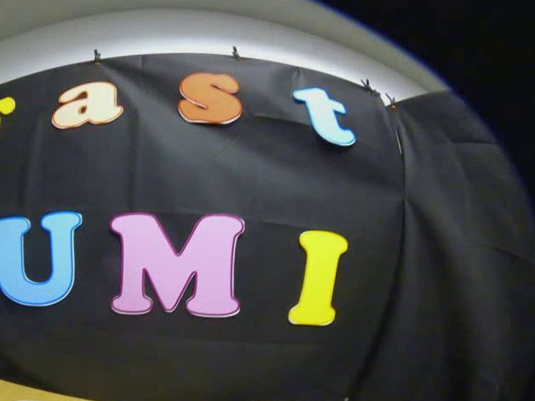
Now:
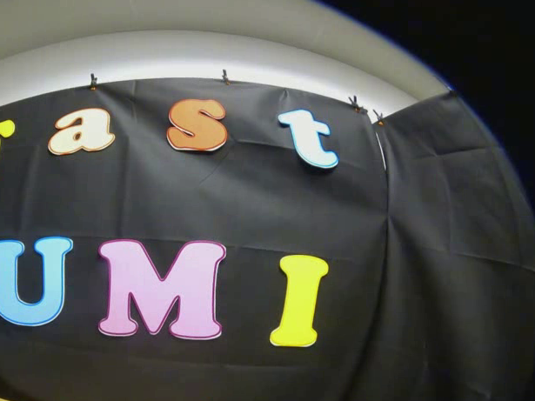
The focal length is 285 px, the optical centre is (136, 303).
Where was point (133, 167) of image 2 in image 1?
[144, 139]
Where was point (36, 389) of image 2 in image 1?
[49, 372]
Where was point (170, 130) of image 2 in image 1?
[182, 102]
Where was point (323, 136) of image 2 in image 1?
[339, 114]
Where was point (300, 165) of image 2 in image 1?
[317, 141]
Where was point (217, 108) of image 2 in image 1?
[229, 82]
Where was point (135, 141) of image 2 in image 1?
[145, 113]
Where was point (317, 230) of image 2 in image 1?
[336, 207]
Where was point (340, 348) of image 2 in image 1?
[357, 328]
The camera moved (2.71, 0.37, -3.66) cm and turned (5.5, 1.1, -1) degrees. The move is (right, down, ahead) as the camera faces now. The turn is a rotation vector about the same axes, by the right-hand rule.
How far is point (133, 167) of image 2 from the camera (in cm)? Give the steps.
Same point in image 1: (144, 139)
Lens distortion: too large to triangulate
Estimated depth ≈ 76.2 cm
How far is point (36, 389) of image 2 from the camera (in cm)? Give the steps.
Same point in image 1: (49, 372)
Lens distortion: too large to triangulate
Estimated depth ≈ 95.0 cm
